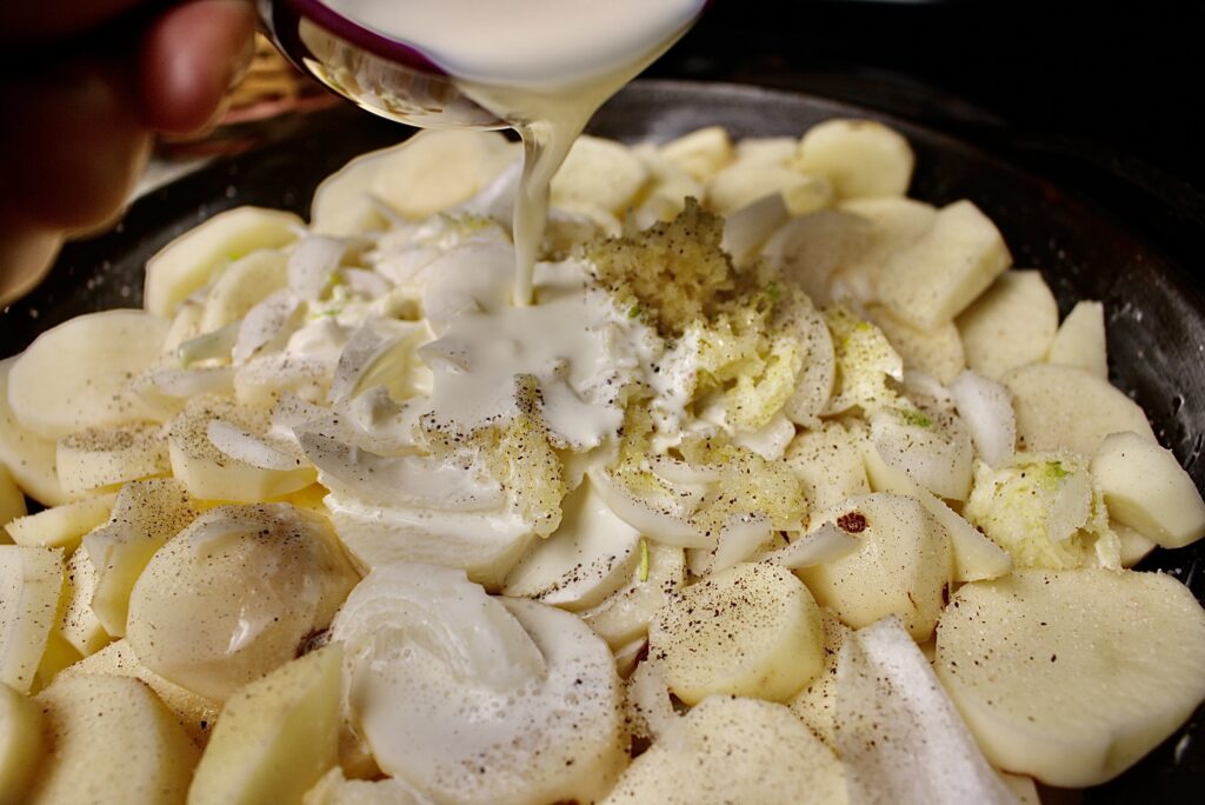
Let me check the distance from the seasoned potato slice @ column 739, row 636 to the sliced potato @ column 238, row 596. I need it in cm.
~11.4 cm.
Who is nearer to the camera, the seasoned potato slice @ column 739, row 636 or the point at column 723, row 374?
The seasoned potato slice @ column 739, row 636.
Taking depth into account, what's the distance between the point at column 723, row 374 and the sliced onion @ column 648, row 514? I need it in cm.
~4.9 cm.
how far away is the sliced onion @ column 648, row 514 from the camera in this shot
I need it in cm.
~34.5 cm.
